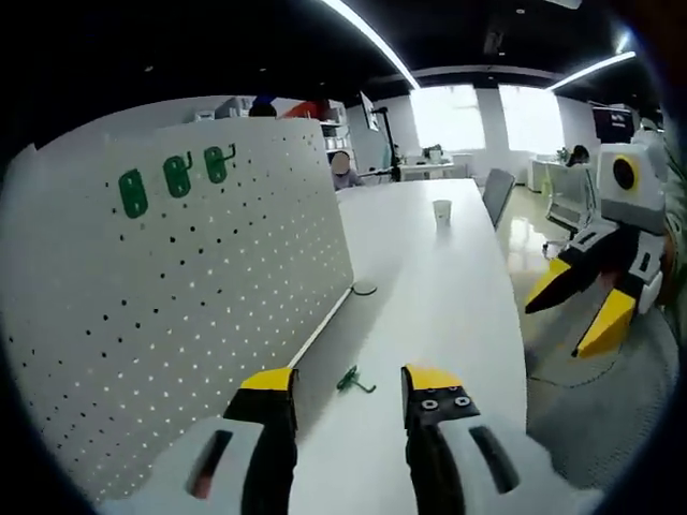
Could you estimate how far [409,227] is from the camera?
785 mm

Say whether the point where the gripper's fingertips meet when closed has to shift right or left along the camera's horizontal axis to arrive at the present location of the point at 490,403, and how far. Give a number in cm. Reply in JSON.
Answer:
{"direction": "right", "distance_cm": 17.9}

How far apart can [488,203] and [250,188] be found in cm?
98.0

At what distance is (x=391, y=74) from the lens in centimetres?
374.6

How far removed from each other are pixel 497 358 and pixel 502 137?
19.889 feet

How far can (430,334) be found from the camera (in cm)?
33.8

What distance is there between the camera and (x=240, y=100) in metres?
2.071

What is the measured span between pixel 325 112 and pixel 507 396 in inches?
211.25

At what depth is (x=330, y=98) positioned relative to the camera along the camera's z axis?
14.086ft

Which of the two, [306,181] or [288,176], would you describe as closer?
[288,176]

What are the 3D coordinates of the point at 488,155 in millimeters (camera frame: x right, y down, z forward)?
(3492, -2647, 4348)

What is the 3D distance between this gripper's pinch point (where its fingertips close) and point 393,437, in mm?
178

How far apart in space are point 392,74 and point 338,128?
6.209 ft

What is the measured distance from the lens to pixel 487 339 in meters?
0.290

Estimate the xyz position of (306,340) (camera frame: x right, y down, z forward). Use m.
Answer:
(-0.069, 0.133, 0.368)

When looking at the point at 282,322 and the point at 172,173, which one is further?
the point at 282,322

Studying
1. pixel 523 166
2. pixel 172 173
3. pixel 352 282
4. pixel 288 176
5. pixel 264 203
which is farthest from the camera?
pixel 523 166

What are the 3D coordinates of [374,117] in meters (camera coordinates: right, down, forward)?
(0.260, -1.399, 1.866)

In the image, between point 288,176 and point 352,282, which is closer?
point 288,176

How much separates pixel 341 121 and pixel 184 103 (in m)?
3.332

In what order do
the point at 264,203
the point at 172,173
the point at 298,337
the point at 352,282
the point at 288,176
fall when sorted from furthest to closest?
1. the point at 352,282
2. the point at 298,337
3. the point at 288,176
4. the point at 264,203
5. the point at 172,173

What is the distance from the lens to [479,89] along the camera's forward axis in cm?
365.2

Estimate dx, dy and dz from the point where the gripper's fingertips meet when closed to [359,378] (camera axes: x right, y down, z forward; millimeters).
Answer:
(19, 114, 169)

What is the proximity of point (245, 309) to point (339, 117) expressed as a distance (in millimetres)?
5152

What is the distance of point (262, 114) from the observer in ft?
4.271

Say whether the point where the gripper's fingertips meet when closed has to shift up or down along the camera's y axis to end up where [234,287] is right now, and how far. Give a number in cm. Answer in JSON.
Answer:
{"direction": "up", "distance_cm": 2.2}

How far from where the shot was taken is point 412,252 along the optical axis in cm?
61.1
